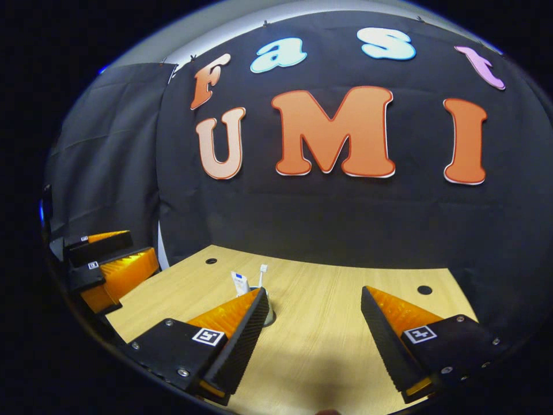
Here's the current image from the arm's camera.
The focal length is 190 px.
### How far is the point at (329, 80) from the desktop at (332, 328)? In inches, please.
The distance is about 29.3 in.

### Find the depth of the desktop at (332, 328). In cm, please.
The depth is 30.7 cm.

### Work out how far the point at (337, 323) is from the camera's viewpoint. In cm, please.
Looks like 31.9 cm.

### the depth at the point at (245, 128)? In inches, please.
It's roughly 23.3 in from the lens.

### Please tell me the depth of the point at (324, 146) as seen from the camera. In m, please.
Roughly 0.483 m.

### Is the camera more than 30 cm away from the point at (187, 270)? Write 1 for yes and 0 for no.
1

